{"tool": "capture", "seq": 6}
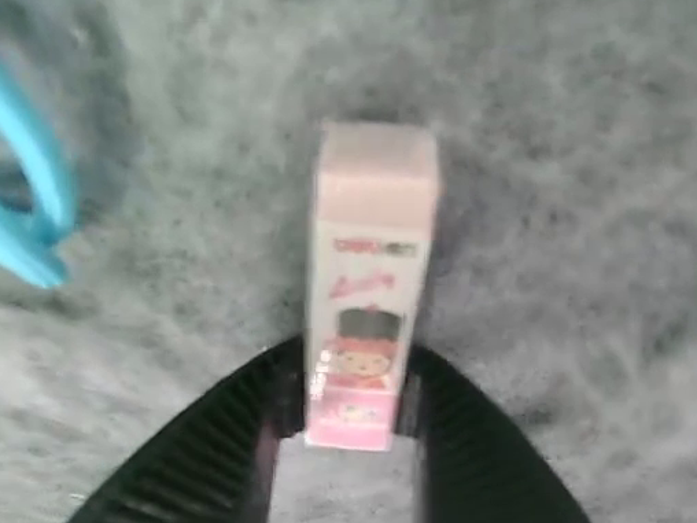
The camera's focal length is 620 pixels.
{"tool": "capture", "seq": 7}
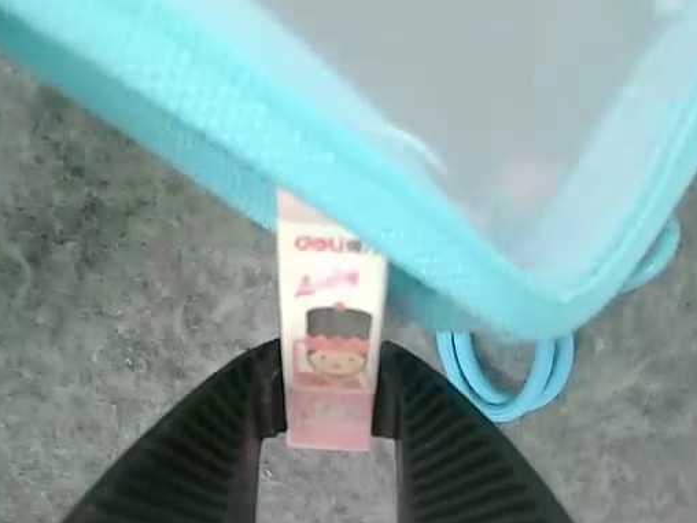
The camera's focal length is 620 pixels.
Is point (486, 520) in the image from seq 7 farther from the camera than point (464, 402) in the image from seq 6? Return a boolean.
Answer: False
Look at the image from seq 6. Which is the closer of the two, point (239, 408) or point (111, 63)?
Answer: Point (111, 63)
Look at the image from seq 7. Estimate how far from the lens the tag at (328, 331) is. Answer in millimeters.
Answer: 107 mm
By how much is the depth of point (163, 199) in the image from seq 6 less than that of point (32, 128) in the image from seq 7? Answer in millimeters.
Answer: 85 mm
